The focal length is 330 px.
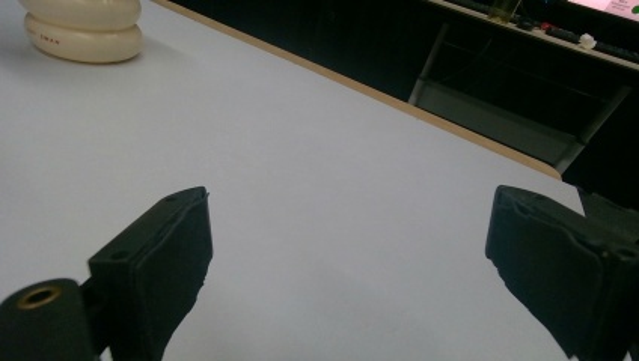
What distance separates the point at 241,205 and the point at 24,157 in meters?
0.143

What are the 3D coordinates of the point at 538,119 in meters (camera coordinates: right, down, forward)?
(1.055, -0.292, 1.561)

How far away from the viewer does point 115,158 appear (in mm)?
231

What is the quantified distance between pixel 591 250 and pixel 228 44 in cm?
51.4

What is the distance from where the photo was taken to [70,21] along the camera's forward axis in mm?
306

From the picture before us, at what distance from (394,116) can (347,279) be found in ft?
0.907

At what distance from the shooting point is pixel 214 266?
0.182 m

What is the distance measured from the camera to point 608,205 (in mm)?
1891

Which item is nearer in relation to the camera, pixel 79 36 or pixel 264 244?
pixel 264 244

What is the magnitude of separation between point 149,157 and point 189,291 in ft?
0.637

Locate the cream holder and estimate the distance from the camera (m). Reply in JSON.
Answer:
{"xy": [83, 29], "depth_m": 0.315}

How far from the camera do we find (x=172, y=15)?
0.532m

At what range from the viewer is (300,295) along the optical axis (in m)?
0.181

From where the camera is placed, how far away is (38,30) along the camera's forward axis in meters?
0.312

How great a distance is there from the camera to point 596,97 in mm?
1411

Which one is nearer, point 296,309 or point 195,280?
point 195,280

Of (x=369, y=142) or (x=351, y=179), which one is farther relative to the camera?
(x=369, y=142)

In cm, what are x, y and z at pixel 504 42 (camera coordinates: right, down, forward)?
(60.1, -44.7, 105.6)
